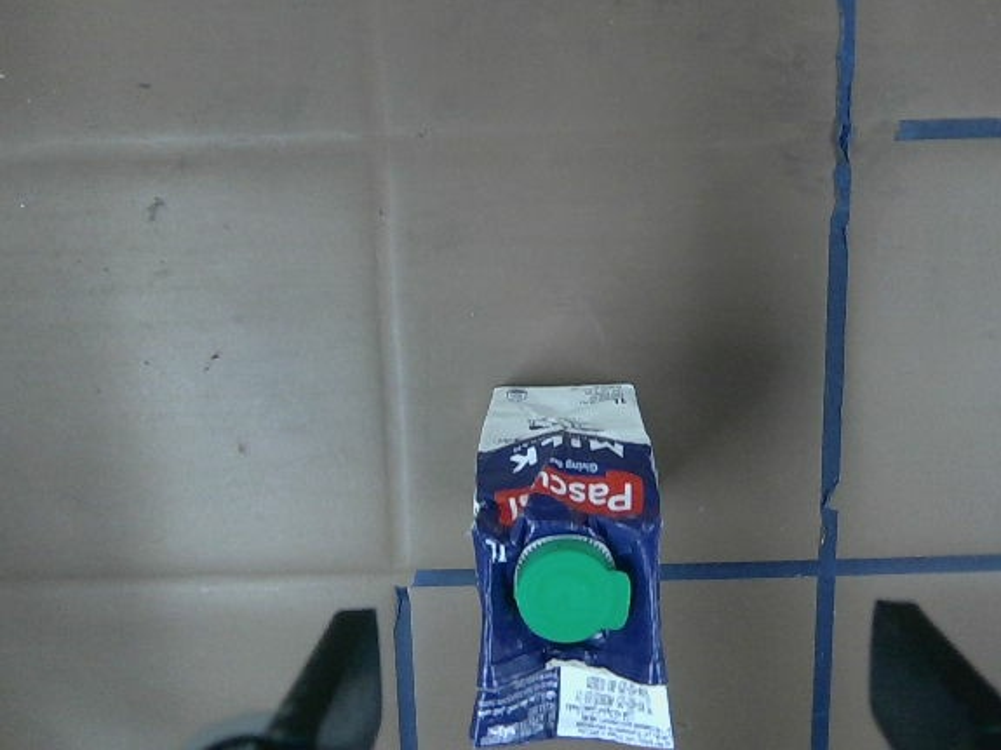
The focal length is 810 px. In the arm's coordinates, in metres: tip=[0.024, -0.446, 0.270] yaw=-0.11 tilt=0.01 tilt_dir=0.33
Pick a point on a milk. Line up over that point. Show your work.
Milk: at (566, 595)
Where the gripper would land: (595, 466)
Offset right in the picture ≈ -0.011 m
Offset up in the picture ≈ -0.029 m
Picture right, in the arm's axes = (cos(yaw), sin(yaw)) = (cos(-0.11), sin(-0.11)) = (0.994, -0.110)
Picture up, in the arm's axes = (-sin(yaw), cos(yaw)) = (0.110, 0.994)
Move = offset right × picture right + offset up × picture up = -0.011 × (0.994, -0.110) + (-0.029) × (0.110, 0.994) = (-0.014, -0.028) m
Goal = tip + move = (0.024, -0.446) + (-0.014, -0.028) = (0.010, -0.474) m
Distance to move = √((-0.014)² + (-0.028)²) = 0.031 m
Lined up before the move (within 0.02 m)? 0.031 ≥ 0.02, so no
